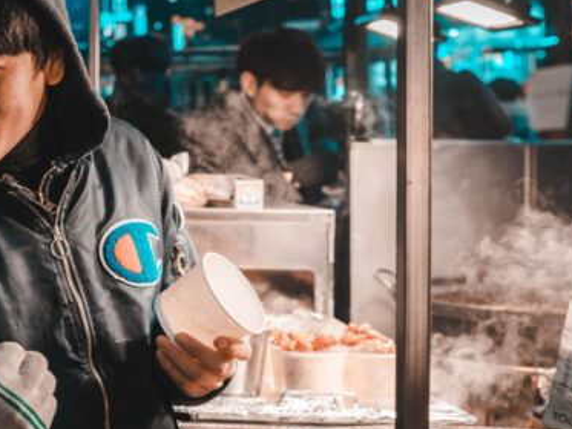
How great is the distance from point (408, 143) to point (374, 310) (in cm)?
414

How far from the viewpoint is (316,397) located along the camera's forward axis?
2.89 metres

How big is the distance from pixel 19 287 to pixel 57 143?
0.33 m

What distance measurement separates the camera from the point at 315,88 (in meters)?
6.15

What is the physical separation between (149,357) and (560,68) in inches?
246

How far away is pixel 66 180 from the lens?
1.70 meters

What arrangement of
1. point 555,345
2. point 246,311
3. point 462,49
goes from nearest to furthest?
point 246,311 → point 555,345 → point 462,49

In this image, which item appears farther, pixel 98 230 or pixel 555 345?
pixel 555 345

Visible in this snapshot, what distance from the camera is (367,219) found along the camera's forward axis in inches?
202

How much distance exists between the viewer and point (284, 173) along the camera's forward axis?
602 cm

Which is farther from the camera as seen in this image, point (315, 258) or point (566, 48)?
point (566, 48)

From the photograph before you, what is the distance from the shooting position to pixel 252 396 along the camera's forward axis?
2.89 m

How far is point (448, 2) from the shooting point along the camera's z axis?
16.7 ft

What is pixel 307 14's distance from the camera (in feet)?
37.3

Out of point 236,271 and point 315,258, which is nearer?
point 236,271

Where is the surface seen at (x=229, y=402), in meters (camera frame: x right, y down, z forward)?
(-0.20, 0.65, 2.80)

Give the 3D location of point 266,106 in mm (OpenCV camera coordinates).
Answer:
(-142, -789, 5903)

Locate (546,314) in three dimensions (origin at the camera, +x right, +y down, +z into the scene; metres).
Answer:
(1.20, 0.46, 3.59)

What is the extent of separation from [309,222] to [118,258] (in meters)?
2.52

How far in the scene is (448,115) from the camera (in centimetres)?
621

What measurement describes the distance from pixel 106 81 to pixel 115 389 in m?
7.52

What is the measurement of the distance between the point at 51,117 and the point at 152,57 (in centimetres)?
465

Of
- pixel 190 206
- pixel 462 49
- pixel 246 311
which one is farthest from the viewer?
pixel 462 49
